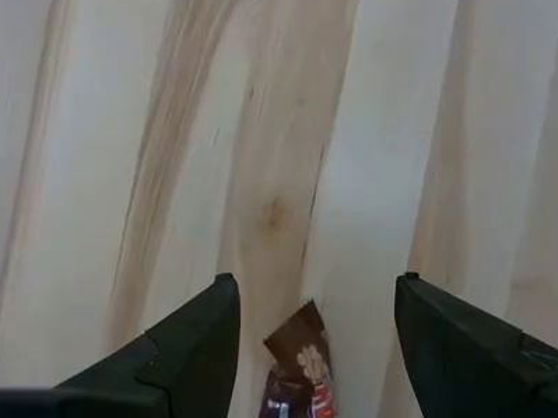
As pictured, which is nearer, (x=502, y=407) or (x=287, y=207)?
(x=502, y=407)

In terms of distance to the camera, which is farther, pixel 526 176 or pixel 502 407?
pixel 526 176

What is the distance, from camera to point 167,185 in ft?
0.70

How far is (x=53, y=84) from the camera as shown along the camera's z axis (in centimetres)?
21.6

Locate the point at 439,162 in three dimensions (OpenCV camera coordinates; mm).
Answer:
(72, -21, 205)

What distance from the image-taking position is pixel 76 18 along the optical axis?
216 millimetres

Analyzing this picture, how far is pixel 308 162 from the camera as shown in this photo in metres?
0.21

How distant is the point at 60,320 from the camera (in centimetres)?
21.6

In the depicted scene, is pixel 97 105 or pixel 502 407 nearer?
pixel 502 407

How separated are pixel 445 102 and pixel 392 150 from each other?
0.105 feet

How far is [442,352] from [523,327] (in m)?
0.15

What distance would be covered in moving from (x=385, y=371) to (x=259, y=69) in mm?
150

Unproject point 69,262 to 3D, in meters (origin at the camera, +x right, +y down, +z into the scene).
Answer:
(-0.100, 0.025, 0.215)

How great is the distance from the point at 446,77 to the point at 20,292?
0.23 meters

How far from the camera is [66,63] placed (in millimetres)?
216

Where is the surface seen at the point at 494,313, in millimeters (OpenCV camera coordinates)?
(97, 47, 203)

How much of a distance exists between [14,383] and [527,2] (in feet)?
0.98

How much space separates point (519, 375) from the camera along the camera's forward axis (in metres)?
0.06

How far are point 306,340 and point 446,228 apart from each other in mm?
80

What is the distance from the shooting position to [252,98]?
21.0cm

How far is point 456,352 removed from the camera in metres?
0.08
